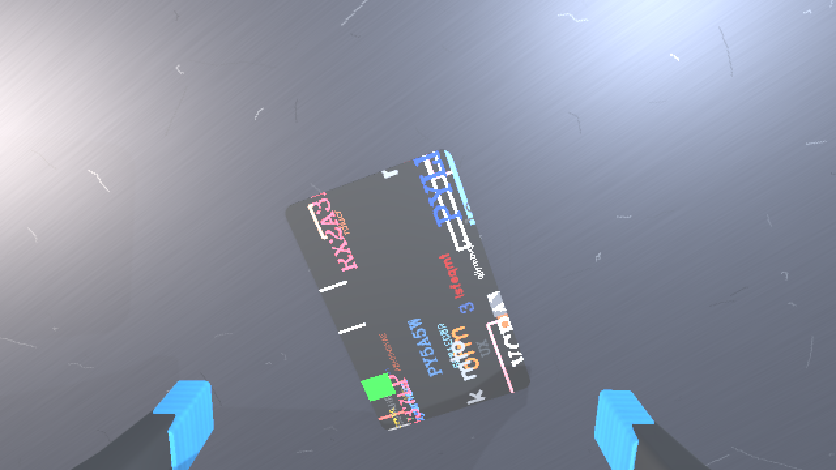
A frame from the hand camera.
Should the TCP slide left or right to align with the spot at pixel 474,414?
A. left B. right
B.
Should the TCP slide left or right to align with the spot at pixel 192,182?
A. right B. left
B.
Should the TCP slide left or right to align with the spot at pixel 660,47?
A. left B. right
B.
